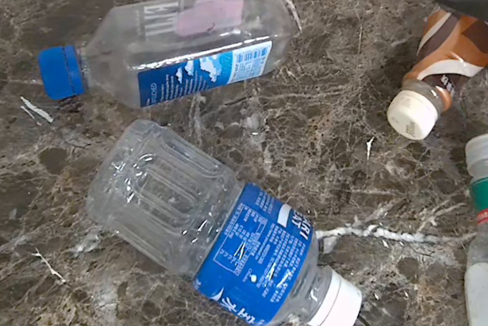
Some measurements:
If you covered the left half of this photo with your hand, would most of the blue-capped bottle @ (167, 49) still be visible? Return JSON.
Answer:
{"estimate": "no"}
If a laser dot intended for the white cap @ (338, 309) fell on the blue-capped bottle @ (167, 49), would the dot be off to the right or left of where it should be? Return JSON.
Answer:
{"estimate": "left"}
